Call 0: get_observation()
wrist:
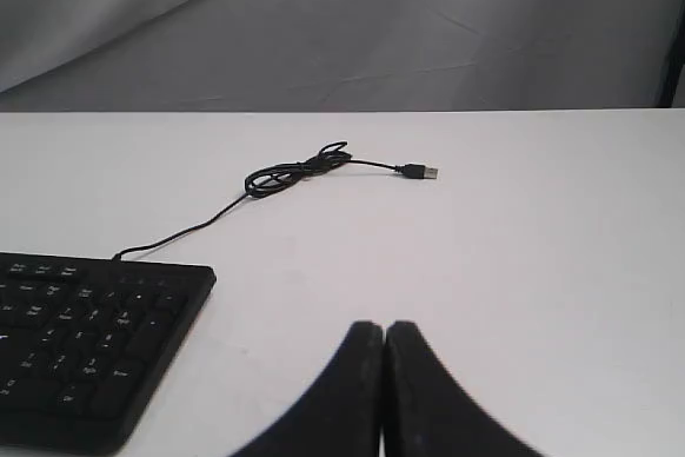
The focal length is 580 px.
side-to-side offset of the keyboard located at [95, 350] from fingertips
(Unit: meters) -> left by 0.163
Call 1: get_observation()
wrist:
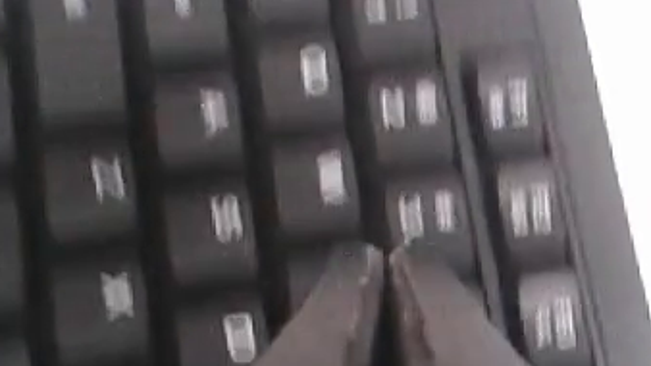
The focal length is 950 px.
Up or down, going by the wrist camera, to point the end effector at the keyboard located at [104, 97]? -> up
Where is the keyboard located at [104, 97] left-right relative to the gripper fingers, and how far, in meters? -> left by 0.048
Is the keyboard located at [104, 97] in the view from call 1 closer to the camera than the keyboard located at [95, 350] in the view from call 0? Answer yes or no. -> yes
